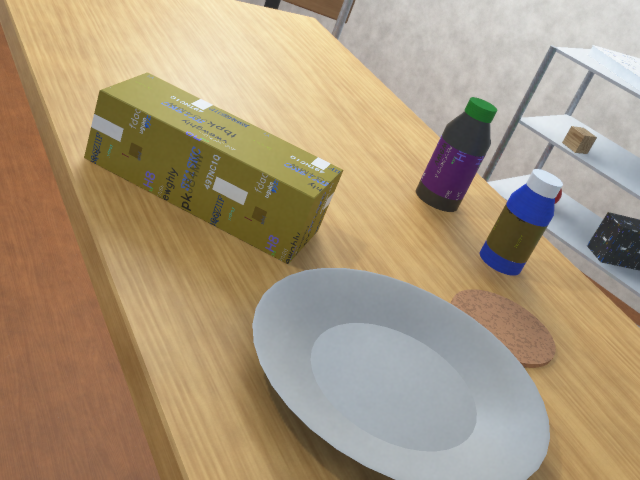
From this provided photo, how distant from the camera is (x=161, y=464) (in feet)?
1.478

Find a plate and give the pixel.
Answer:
[399,378]

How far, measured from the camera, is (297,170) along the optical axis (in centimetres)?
63.4

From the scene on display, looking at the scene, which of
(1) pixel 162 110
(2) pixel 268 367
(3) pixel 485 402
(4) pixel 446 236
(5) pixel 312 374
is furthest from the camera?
(4) pixel 446 236

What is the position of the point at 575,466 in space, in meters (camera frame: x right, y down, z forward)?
(0.177, 0.157, 0.549)

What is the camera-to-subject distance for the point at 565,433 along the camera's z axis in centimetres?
57.7

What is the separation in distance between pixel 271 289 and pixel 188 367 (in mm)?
93

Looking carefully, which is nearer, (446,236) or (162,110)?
(162,110)

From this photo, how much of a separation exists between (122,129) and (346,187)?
246mm

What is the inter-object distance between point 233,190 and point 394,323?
0.536 ft

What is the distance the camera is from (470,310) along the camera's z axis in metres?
0.669

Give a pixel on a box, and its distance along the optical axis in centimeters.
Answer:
(212, 164), 62.2 centimeters

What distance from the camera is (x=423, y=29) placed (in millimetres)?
3446

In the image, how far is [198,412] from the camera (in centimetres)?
46.5

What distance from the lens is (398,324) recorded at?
60.8cm

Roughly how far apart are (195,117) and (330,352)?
232 mm

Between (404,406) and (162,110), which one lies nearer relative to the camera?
(404,406)

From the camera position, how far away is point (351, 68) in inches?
44.52

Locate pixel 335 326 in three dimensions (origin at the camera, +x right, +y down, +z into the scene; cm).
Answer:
(1.1, 6.3, 58.0)
